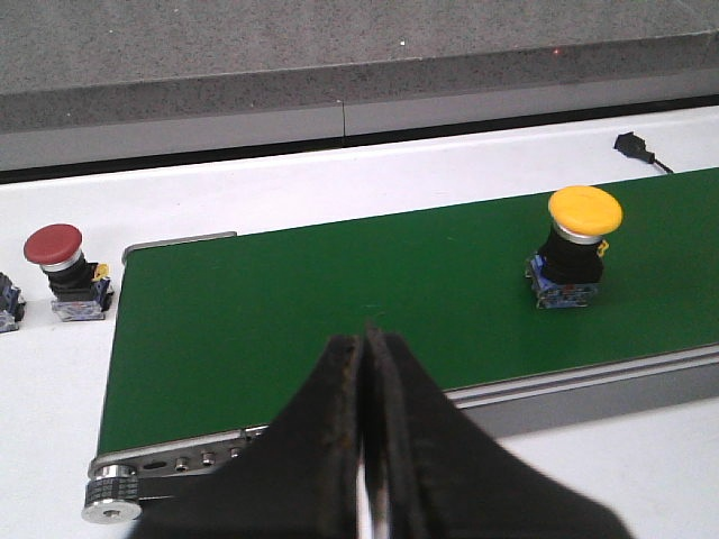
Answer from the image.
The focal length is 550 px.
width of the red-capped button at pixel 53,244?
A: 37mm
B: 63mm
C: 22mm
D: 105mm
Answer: A
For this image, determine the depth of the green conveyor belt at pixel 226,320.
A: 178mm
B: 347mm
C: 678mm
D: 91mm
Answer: B
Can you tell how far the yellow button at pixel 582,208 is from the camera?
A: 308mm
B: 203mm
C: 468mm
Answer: A
